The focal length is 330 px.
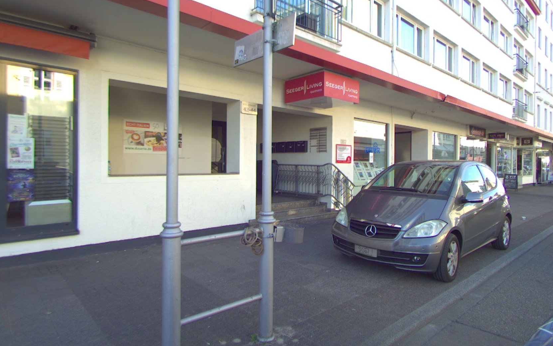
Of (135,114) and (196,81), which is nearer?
(196,81)

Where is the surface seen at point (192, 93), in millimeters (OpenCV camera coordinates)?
(-1638, -1499, 6487)

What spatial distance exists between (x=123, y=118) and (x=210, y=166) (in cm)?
239

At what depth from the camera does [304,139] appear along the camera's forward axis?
963 centimetres

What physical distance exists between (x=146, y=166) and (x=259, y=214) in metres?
2.83

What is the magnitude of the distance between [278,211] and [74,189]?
4.31 metres

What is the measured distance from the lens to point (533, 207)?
461 inches

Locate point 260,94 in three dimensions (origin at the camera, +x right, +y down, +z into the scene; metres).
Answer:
(-0.35, -1.68, 7.30)

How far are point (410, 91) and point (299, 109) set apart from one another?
3.23m

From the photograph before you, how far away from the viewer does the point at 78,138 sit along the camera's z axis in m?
5.10

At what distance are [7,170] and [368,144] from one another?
1010cm

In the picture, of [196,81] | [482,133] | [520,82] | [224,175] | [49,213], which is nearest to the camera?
[49,213]

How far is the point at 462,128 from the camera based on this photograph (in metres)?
15.1

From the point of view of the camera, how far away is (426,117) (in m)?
12.6

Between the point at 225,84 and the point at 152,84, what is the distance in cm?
145

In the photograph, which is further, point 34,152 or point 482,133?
point 482,133

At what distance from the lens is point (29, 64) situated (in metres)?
4.68

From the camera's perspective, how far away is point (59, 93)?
5.02 meters

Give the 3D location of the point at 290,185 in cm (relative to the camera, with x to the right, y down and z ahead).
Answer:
(44, 37, 1018)

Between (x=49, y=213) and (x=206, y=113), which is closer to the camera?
(x=49, y=213)

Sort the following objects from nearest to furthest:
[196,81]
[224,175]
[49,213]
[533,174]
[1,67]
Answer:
[1,67] → [49,213] → [196,81] → [224,175] → [533,174]

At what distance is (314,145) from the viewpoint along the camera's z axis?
9.53 metres

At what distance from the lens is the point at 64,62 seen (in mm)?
4915
